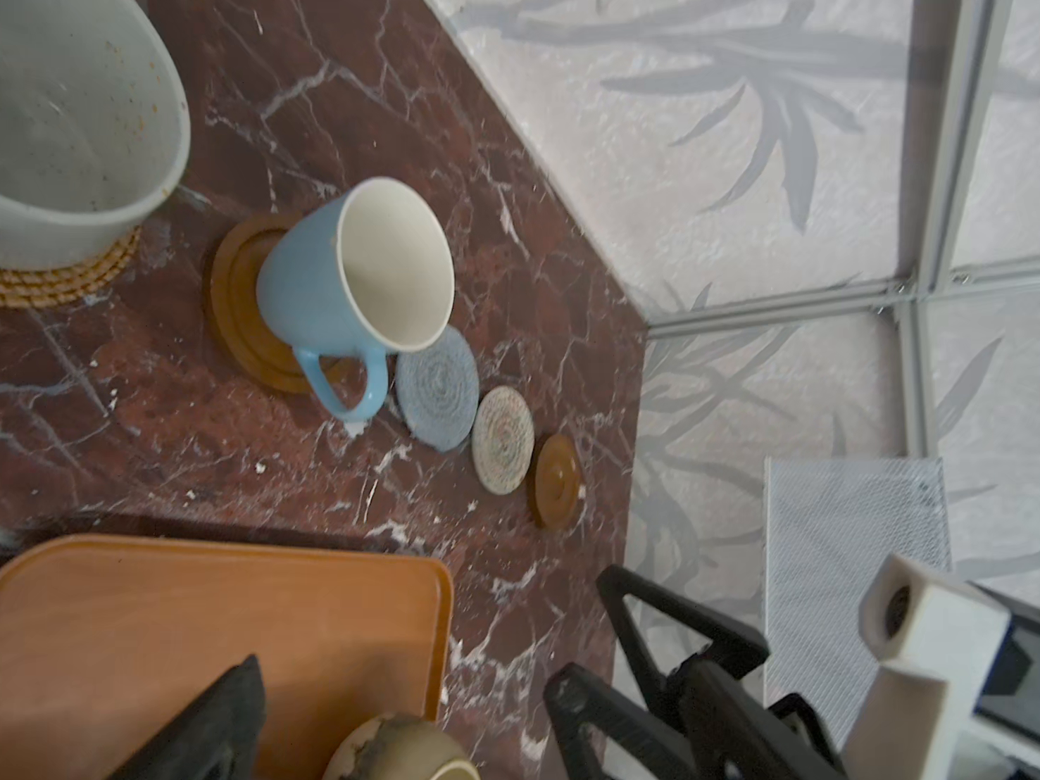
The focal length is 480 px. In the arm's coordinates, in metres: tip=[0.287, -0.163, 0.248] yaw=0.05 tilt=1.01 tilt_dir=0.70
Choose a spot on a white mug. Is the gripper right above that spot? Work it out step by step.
White mug: at (8, 112)
Where the gripper would land: (98, 552)
Error right in the picture: about -0.044 m
Error up in the picture: about 0.185 m
Picture right, in the arm's axes = (cos(yaw), sin(yaw)) = (cos(0.05), sin(0.05)) = (0.999, 0.050)
Picture up, in the arm's axes = (-sin(yaw), cos(yaw)) = (-0.050, 0.999)
Move = error right * picture right + error up * picture up = -0.044 * (0.999, 0.050) + 0.185 * (-0.050, 0.999) = (-0.053, 0.183) m
Target = tip + move = (0.287, -0.163) + (-0.053, 0.183) = (0.234, 0.020) m
Length of the move = sqrt((-0.053)^2 + 0.183^2) = 0.191 m
Lined up (within 0.02 m)? 0.191 >= 0.02, so no
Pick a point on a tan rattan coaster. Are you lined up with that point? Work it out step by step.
Tan rattan coaster: at (17, 288)
Where the gripper would land: (98, 552)
Error right in the picture: about -0.035 m
Error up in the picture: about 0.115 m
Picture right, in the arm's axes = (cos(yaw), sin(yaw)) = (cos(0.05), sin(0.05)) = (0.999, 0.050)
Picture up, in the arm's axes = (-sin(yaw), cos(yaw)) = (-0.050, 0.999)
Move = error right * picture right + error up * picture up = -0.035 * (0.999, 0.050) + 0.115 * (-0.050, 0.999) = (-0.041, 0.113) m
Target = tip + move = (0.287, -0.163) + (-0.041, 0.113) = (0.246, -0.050) m
Length of the move = sqrt((-0.041)^2 + 0.113^2) = 0.120 m
Lined up (within 0.02 m)? 0.120 >= 0.02, so no
